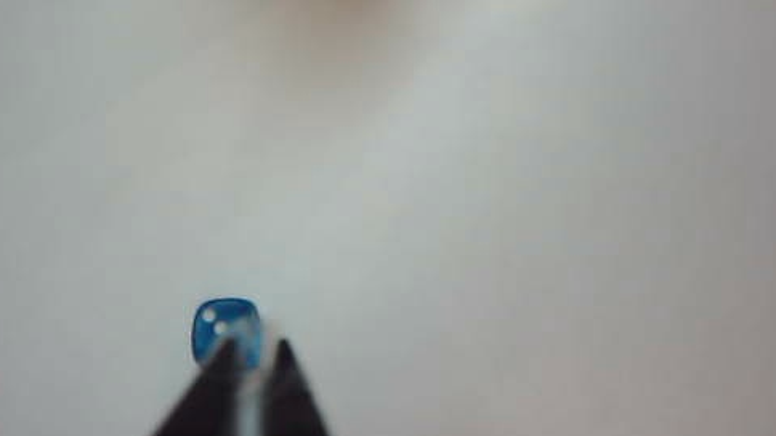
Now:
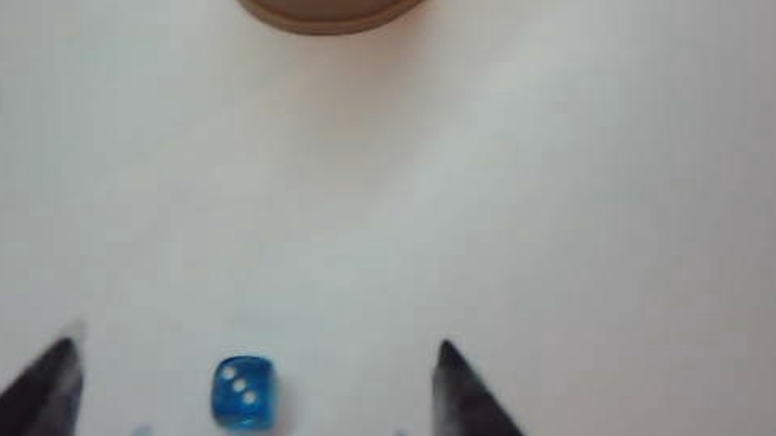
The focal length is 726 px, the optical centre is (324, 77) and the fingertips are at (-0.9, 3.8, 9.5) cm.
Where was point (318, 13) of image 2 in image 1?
out of view
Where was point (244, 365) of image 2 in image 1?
[224, 307]
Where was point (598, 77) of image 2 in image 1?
[583, 0]
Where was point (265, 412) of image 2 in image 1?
[247, 352]
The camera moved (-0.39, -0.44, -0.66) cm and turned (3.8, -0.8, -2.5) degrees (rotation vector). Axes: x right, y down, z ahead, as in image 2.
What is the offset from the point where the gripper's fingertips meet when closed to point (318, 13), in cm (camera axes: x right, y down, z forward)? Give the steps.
Same point in image 1: out of view, so can't triangulate
Depth by eye ≈ 21.3 cm
Right of the camera = (x − centre x) × depth ÷ focal length = (318 − 324) × 21.3 ÷ 726 = -0.2 cm
Down from the camera = (y − centre y) × depth ÷ focal length = (13 − 77) × 21.3 ÷ 726 = -1.9 cm
Offset = (right, down, depth) − fingertips = (-0.2, -1.9, 21.3) − (-0.9, 3.8, 9.5) = (0.7, -5.7, 11.8) cm
Between the fingers? no
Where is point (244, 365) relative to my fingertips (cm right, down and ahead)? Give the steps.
Same point in image 1: (224, 307)
Lens distortion: small
Corrected for the turn = (224, 307) rotated by (-3.8, 0.8, 2.5) degrees = (221, 356)
Shift in x = 221 − 244 = -23 px
Pixels from centre = 221 − 324 = -103 px
Depth = (focal length × move right − pixels from centre × move ahead) ÷ shift = (726 × (-0.39) − (-103) × (-0.66)) ÷ (-23) = (-283.14 − 67.98) ÷ (-23) = -351.12 ÷ (-23) = 15.3 cm
Right of the camera = (x − centre x) × depth ÷ focal length = (244 − 324) × 15.3 ÷ 726 = -1.7 cm
Down from the camera = (y − centre y) × depth ÷ focal length = (365 − 77) × 15.3 ÷ 726 = 6.1 cm
Offset = (right, down, depth) − fingertips = (-1.7, 6.1, 15.3) − (-0.9, 3.8, 9.5) = (-0.8, 2.3, 5.8) cm
Between the fingers? no
